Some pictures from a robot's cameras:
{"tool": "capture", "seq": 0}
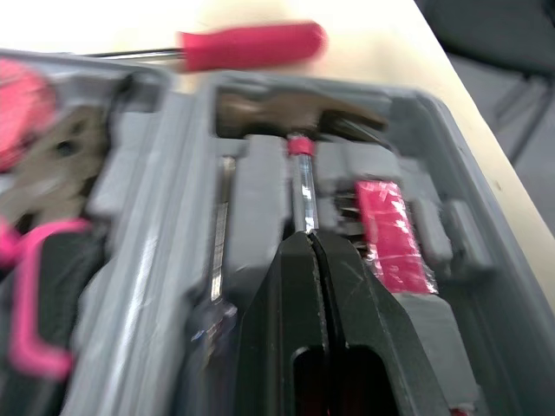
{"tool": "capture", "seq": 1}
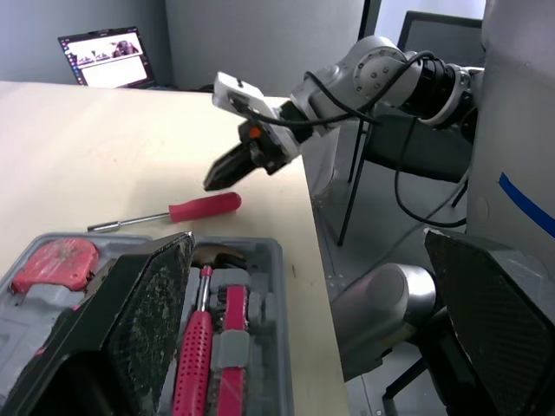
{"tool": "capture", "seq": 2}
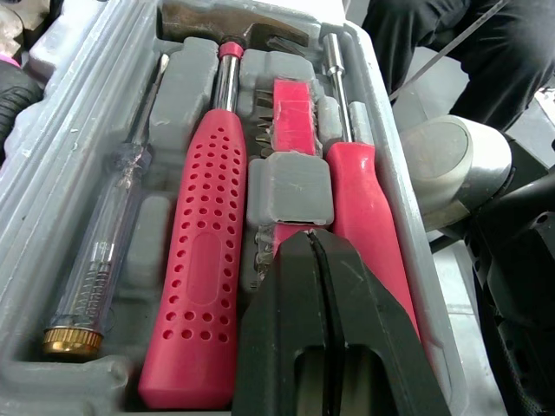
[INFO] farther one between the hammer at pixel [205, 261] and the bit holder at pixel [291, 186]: The bit holder.
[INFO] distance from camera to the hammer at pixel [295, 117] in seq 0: 15.3 cm.
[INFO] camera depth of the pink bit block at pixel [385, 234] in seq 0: 11.5 cm.
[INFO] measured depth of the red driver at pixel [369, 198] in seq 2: 11.5 cm.
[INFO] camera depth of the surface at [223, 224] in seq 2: 9.9 cm.
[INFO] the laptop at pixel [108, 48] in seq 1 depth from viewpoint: 109.5 cm.
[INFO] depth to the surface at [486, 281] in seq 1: 7.4 cm.
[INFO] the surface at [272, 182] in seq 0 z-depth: 12.9 cm.
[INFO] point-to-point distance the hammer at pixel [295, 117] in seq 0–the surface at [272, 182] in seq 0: 4.0 cm.
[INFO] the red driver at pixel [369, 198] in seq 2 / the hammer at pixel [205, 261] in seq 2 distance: 5.9 cm.
